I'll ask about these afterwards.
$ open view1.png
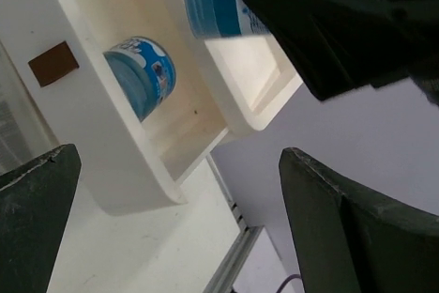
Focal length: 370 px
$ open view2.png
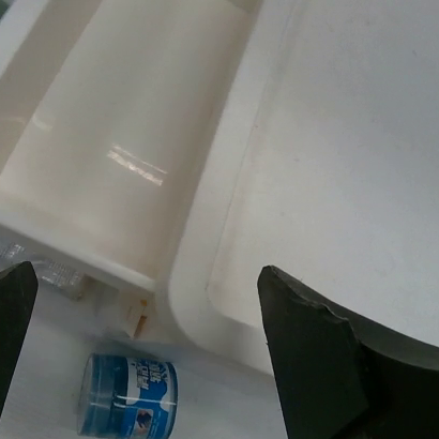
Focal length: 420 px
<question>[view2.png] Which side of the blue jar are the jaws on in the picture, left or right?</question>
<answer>right</answer>
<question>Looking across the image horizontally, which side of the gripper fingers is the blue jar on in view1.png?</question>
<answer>left</answer>
